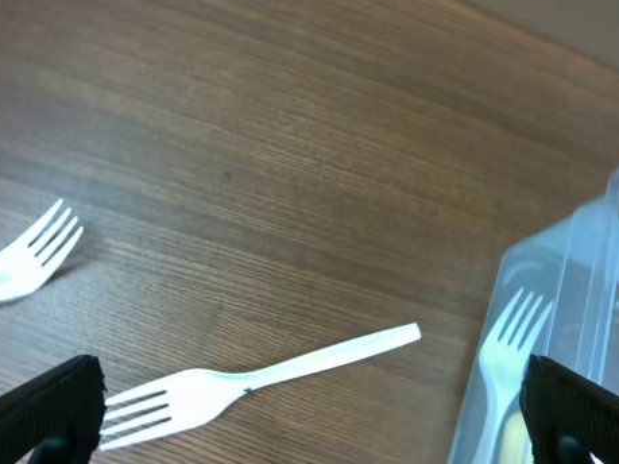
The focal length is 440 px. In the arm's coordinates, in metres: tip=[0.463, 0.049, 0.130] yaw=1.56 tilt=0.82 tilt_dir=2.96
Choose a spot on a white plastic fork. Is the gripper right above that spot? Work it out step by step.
White plastic fork: pixel (198, 391)
Going straight down, the gripper lands at: (261, 379)
Gap right in the picture ≈ -0.031 m
Gap up in the picture ≈ -0.006 m
Picture right, in the arm's axes = (cos(yaw), sin(yaw)) = (cos(1.56), sin(1.56)) = (0.011, 1.000)
Picture up, in the arm's axes = (-sin(yaw), cos(yaw)) = (-1.000, 0.011)
Move = gap right × picture right + gap up × picture up = -0.031 × (0.011, 1.000) + (-0.006) × (-1.000, 0.011) = (0.006, -0.031) m
Goal = tip + move = (0.463, 0.049) + (0.006, -0.031) = (0.469, 0.018) m
Distance to move = √(0.006² + (-0.031)²) = 0.032 m
Lined up (within 0.02 m)? 0.032 ≥ 0.02, so no
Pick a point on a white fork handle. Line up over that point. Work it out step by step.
White fork handle: pixel (360, 348)
Going straight down, the gripper lands at: (261, 379)
Gap right in the picture ≈ 0.054 m
Gap up in the picture ≈ 0.017 m
Picture right, in the arm's axes = (cos(yaw), sin(yaw)) = (cos(1.56), sin(1.56)) = (0.011, 1.000)
Picture up, in the arm's axes = (-sin(yaw), cos(yaw)) = (-1.000, 0.011)
Move = gap right × picture right + gap up × picture up = 0.054 × (0.011, 1.000) + 0.017 × (-1.000, 0.011) = (-0.016, 0.054) m
Goal = tip + move = (0.463, 0.049) + (-0.016, 0.054) = (0.447, 0.103) m
Distance to move = √((-0.016)² + 0.054²) = 0.056 m
Lined up to begin with (within 0.02 m)? 0.056 ≥ 0.02, so no
